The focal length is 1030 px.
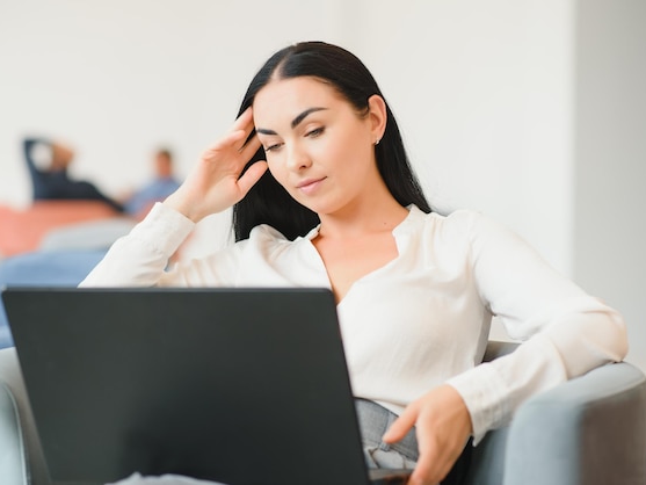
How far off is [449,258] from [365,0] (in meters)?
5.70

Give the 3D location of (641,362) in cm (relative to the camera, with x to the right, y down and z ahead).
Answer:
(174, 65, 560)

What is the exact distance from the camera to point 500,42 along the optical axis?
20.8ft

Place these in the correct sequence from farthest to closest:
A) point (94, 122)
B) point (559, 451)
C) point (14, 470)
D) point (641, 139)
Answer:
1. point (94, 122)
2. point (641, 139)
3. point (14, 470)
4. point (559, 451)

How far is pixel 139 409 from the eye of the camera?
129 cm

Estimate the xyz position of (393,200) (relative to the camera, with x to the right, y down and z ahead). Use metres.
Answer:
(0.13, -0.08, 1.94)

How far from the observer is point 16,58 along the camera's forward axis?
7.55 metres

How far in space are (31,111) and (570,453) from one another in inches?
274

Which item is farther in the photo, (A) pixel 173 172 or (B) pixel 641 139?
(A) pixel 173 172

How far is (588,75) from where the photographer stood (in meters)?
5.75

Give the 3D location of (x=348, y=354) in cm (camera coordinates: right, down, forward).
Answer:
(4, 18, 165)

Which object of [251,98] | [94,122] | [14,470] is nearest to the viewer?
[14,470]

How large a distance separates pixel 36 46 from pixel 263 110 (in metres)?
6.21

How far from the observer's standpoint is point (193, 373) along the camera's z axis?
1.24m

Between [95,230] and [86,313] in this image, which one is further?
[95,230]

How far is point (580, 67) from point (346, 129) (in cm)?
424

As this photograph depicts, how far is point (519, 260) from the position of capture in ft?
5.34

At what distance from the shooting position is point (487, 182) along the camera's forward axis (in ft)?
21.5

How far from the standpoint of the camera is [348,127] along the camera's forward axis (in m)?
1.80

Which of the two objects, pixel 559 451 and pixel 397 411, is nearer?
pixel 559 451

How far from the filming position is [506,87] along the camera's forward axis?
632 centimetres

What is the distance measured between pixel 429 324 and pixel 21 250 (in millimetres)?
6554

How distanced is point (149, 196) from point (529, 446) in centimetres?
674
